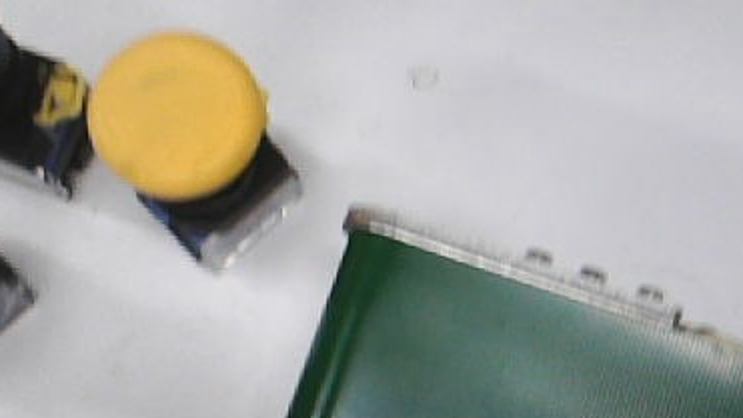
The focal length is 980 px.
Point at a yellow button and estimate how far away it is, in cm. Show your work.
Position in the image: (177, 115)
Endpoints: (118, 56), (237, 175)
Apparent size = sqrt((237 - 118)^2 + (175 - 56)^2) = 168 px
Real size ≈ 3.8 cm
Depth = focal length * real size / apparent size = 980 * 3.8 / 168 = 22.2 cm
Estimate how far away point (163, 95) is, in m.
0.23
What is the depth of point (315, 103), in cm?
30.5
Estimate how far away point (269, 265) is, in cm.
29.4
